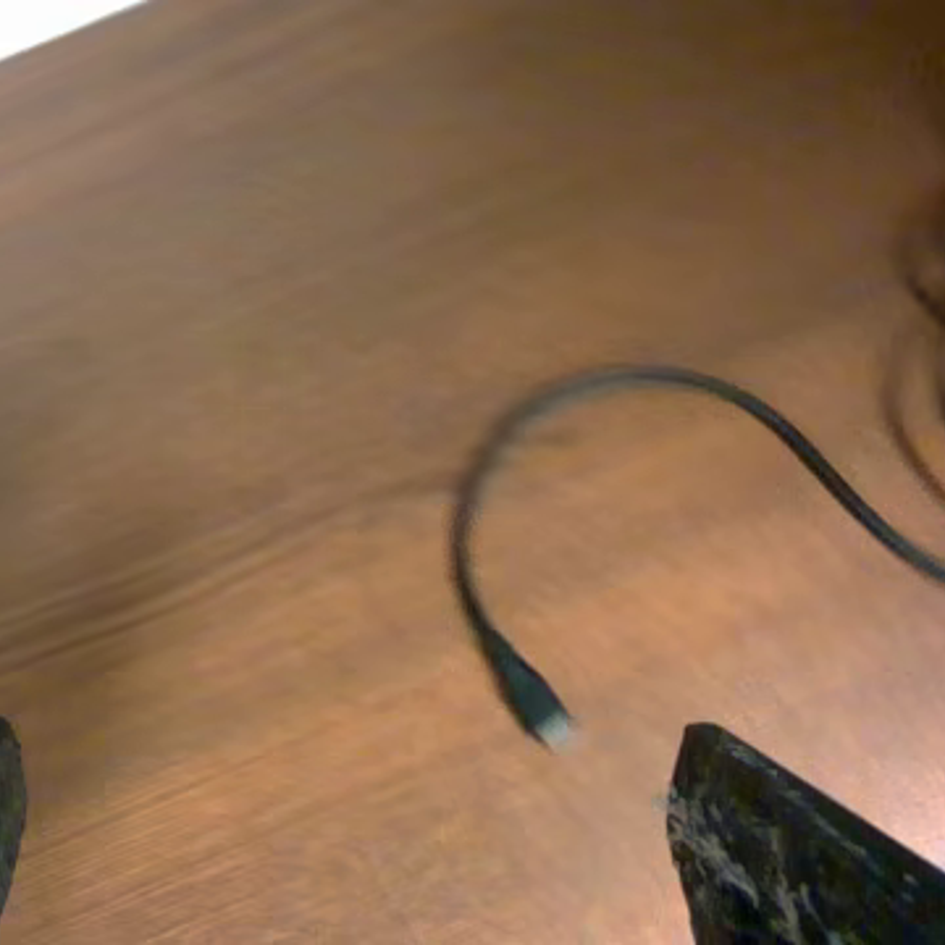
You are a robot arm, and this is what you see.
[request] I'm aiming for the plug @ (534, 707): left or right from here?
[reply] Right, that's it.
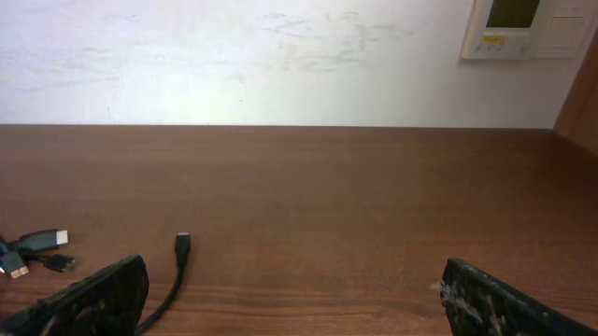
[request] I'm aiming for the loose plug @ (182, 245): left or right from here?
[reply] Left, that's it.
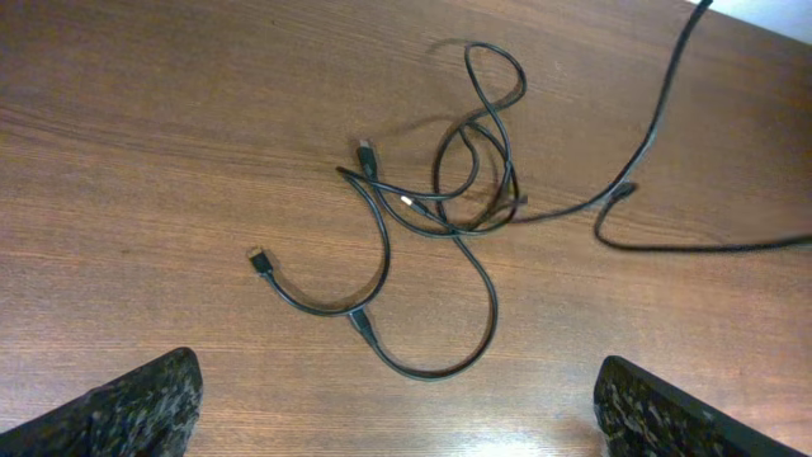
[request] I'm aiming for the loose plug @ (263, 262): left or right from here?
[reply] Left, that's it.
